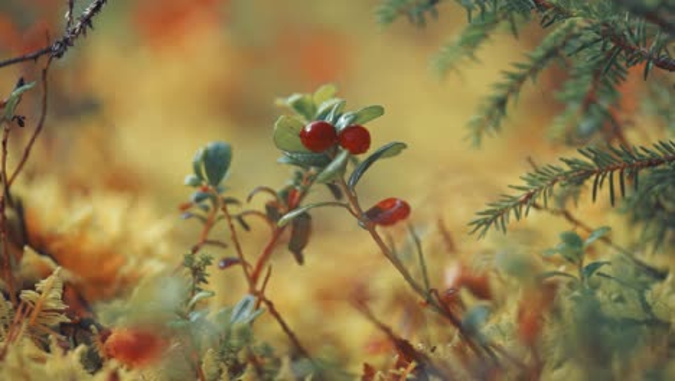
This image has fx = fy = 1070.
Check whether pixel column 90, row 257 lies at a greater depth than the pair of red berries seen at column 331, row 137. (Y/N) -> Y
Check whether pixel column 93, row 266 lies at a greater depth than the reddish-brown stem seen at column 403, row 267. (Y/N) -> Y
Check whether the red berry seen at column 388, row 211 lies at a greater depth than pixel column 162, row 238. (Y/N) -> N
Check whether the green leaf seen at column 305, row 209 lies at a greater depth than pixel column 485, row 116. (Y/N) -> N
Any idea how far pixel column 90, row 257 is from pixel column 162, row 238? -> It comes to 0.03 metres.
